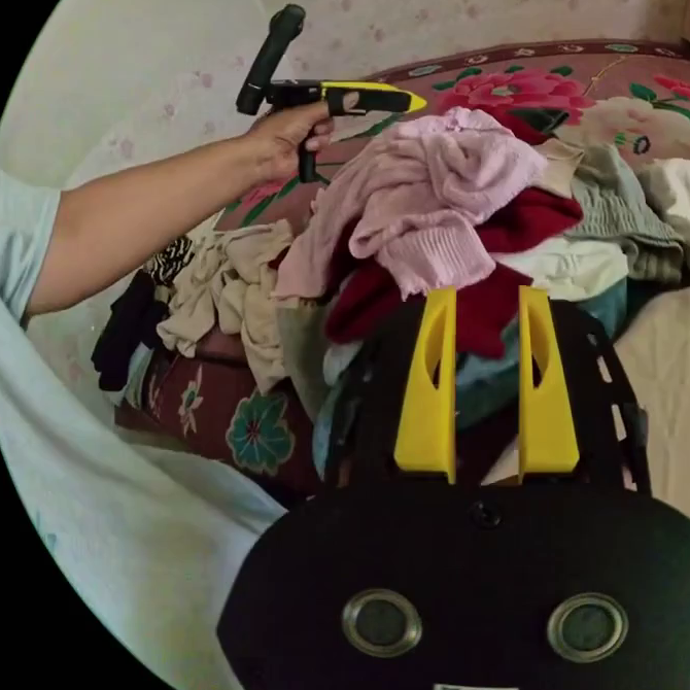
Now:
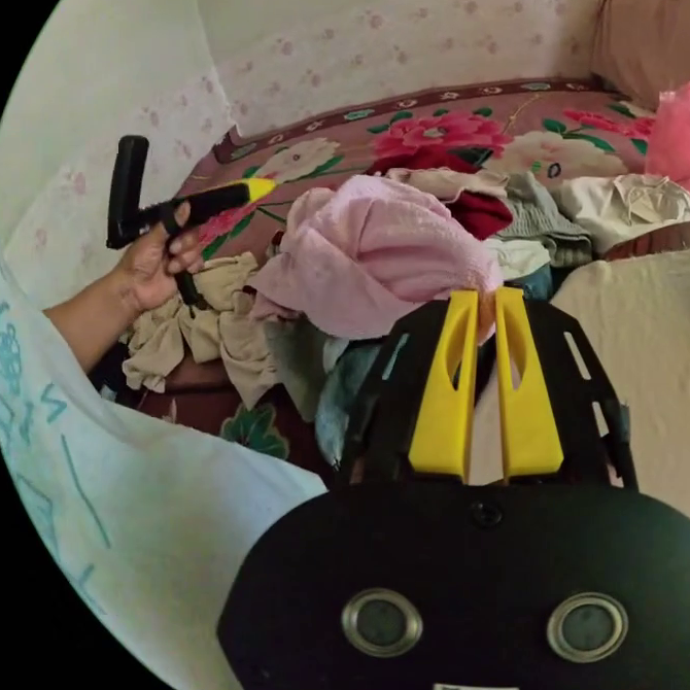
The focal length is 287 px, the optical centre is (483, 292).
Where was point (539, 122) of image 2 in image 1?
[625, 86]
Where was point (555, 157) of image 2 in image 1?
[644, 128]
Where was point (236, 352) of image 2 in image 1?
[255, 333]
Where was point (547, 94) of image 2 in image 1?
[634, 57]
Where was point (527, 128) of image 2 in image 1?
[612, 92]
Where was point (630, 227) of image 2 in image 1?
out of view
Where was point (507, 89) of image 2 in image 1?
[589, 48]
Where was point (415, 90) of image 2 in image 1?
[487, 45]
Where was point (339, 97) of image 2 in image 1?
[404, 52]
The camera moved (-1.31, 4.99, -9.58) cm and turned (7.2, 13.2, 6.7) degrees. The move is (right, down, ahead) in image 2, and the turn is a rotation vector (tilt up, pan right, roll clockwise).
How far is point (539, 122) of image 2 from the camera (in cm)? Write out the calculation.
In image 1: (625, 86)
Lens distortion: too large to triangulate
Estimated depth ≈ 93.5 cm
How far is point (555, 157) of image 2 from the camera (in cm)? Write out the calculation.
In image 1: (644, 128)
Lens distortion: too large to triangulate
Estimated depth ≈ 74.6 cm
